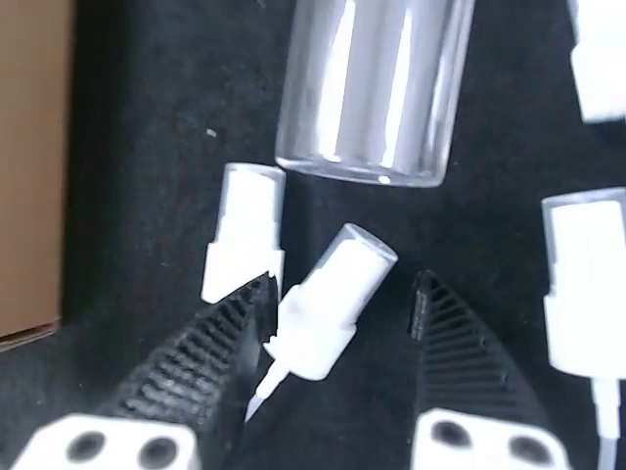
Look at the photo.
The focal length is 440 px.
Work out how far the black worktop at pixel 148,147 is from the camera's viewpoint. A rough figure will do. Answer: 6 inches
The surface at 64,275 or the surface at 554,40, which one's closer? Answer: the surface at 554,40
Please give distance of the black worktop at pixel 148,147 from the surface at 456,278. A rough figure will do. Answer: 4 inches
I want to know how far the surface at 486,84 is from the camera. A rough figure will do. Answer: 5 inches
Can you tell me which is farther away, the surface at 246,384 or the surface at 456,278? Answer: the surface at 456,278
